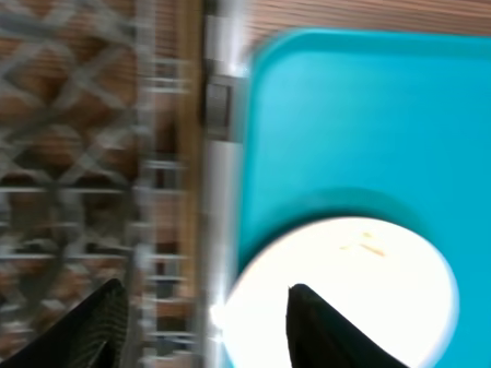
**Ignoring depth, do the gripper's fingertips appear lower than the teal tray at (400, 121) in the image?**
Yes.

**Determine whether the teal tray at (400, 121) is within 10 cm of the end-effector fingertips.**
No.

